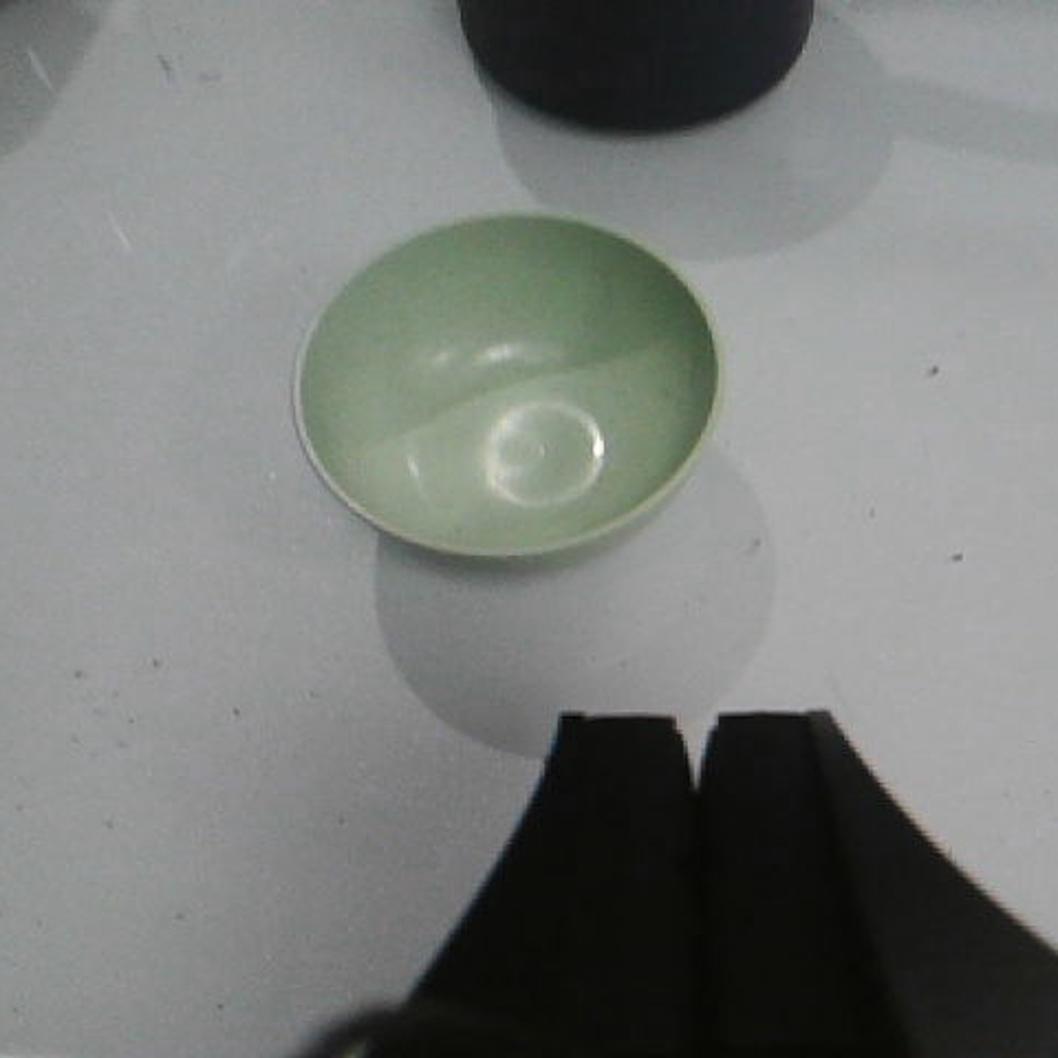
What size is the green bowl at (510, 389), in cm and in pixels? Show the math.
Physical size ≈ 13.5 cm
Edges: (298, 385), (717, 385)
Apparent size = 717 - 298 = 419 px
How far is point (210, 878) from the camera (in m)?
0.324
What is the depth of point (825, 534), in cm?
38.3
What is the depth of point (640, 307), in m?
0.386
